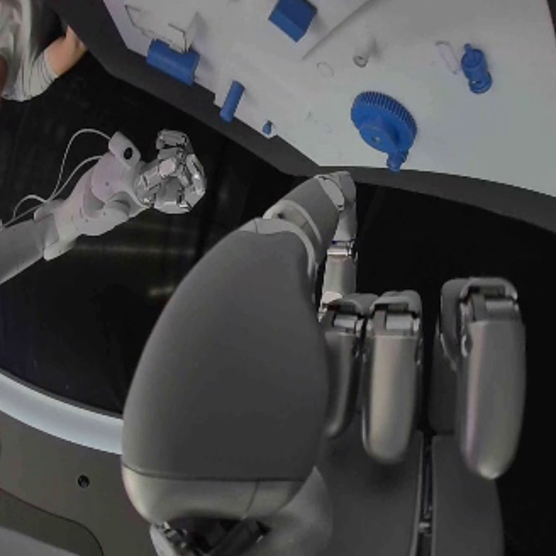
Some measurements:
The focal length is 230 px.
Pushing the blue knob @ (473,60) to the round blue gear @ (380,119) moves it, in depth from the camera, farther
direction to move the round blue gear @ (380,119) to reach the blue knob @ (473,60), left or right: right
